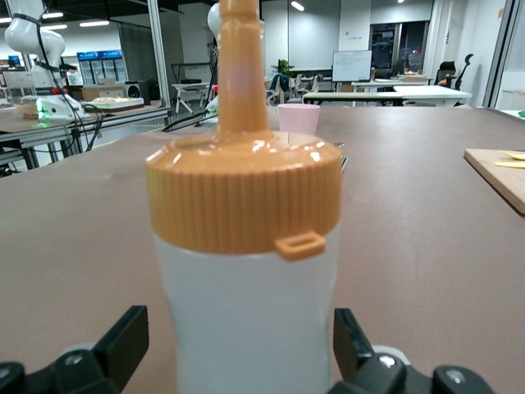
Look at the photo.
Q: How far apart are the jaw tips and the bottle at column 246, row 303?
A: 6.9cm.
